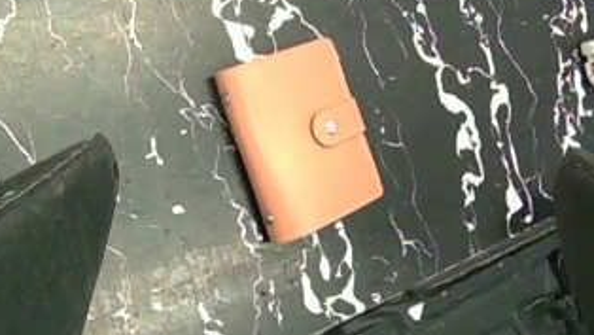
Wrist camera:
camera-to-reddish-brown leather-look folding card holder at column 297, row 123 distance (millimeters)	434
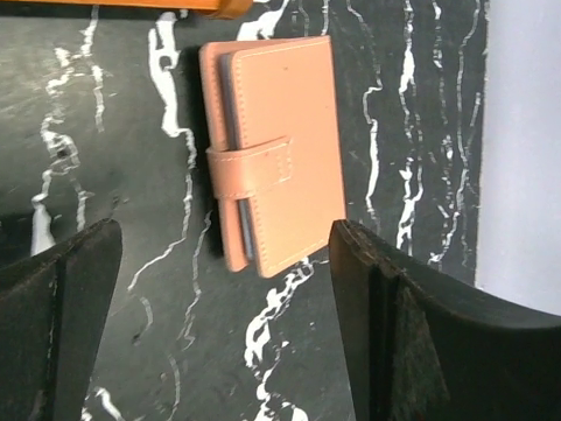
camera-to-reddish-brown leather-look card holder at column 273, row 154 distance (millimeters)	205
